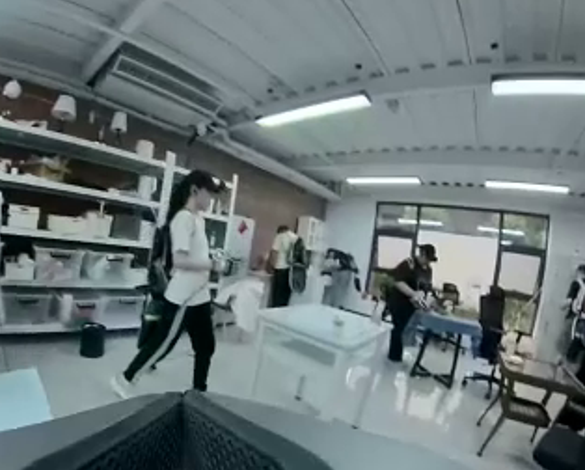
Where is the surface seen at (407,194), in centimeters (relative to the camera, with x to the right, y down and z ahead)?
(215.4, -74.3, 548.6)

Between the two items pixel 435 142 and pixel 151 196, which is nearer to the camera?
pixel 151 196

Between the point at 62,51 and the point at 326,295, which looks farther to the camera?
the point at 326,295

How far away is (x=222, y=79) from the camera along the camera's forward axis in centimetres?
272.6

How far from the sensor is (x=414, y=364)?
312.2 cm

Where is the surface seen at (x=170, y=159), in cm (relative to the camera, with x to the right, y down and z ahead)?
(-114.7, -76.3, 253.7)

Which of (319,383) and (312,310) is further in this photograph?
(319,383)

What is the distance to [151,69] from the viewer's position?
2104mm

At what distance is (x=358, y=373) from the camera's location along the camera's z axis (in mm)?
2816

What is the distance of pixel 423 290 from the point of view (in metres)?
3.251

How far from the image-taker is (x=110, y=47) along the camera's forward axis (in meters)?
1.765

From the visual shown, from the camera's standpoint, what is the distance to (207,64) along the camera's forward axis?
2466mm

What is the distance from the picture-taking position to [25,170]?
5.073ft

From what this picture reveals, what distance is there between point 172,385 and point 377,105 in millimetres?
3356

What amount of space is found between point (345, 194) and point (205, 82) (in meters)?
3.818

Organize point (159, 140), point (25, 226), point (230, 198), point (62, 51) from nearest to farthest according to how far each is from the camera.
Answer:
point (25, 226) < point (62, 51) < point (159, 140) < point (230, 198)

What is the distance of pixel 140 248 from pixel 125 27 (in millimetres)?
2039

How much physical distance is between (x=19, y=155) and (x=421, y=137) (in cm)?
453.1

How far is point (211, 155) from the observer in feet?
11.918

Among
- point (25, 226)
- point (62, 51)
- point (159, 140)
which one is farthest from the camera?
point (159, 140)

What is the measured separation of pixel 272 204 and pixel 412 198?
264.2 cm

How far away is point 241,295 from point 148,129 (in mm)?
2181

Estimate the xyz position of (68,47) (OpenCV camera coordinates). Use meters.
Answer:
(-1.935, -1.871, 1.840)
